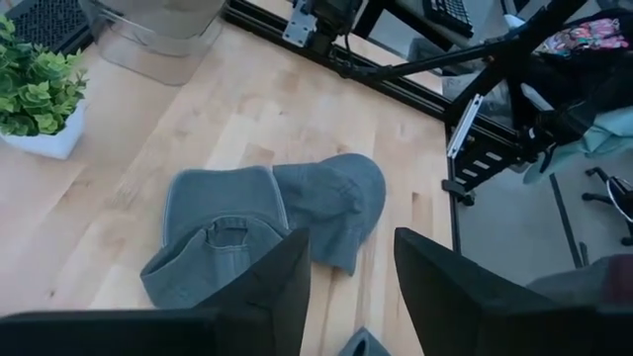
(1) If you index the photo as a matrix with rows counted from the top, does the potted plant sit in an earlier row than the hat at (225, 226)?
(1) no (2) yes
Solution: 2
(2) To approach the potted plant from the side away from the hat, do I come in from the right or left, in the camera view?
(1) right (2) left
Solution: 2
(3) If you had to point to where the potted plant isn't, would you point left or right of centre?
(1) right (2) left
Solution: 1
